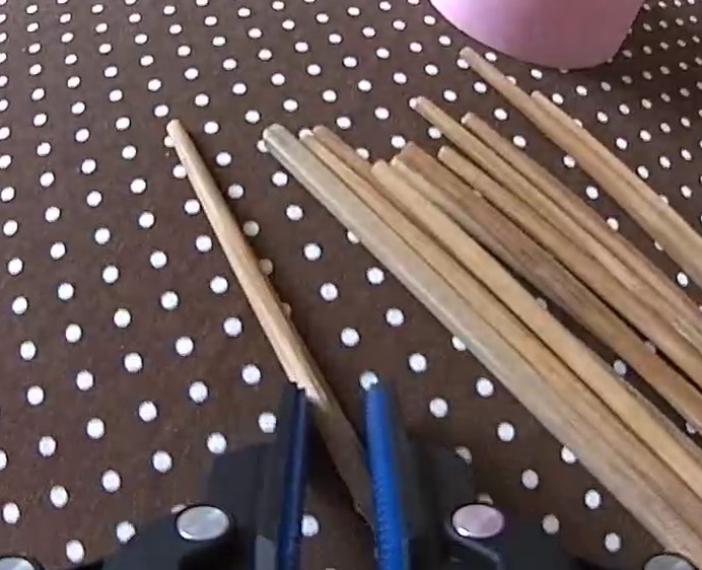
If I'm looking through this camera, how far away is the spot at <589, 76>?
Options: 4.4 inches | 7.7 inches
7.7 inches

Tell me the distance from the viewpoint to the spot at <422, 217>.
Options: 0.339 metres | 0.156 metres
0.156 metres

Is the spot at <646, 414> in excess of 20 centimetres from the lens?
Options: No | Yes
No

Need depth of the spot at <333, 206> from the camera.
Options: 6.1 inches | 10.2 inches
6.1 inches

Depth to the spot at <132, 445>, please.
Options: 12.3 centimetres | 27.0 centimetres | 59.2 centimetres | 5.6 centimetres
12.3 centimetres

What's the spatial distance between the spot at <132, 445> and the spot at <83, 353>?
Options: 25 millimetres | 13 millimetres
25 millimetres

